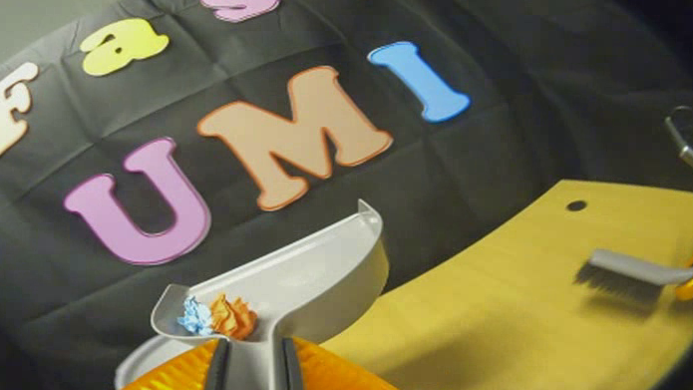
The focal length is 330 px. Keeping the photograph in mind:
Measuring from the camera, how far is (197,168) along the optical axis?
51.1 centimetres

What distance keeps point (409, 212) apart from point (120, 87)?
25.30 inches

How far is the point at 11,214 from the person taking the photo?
15.12 inches

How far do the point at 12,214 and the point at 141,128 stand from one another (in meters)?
0.388

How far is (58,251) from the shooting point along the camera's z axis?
421mm

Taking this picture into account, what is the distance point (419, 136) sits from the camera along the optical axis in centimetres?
61.4

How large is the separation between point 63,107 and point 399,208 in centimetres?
73.8

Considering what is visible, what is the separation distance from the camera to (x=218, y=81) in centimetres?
51.9

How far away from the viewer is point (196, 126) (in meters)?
0.510

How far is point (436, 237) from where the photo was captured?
0.641 metres

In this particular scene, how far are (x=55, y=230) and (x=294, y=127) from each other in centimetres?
53.7

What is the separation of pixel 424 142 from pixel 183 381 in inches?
23.92

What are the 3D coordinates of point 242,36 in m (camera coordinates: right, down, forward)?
(-0.182, -0.367, 0.536)

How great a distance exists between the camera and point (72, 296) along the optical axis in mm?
426

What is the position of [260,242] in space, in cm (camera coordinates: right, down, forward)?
(-15.2, 9.7, 54.2)

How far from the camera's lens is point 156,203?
48.7cm

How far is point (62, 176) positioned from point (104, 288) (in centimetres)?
27.8

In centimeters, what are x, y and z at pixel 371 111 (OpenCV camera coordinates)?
(5.5, -18.3, 59.6)
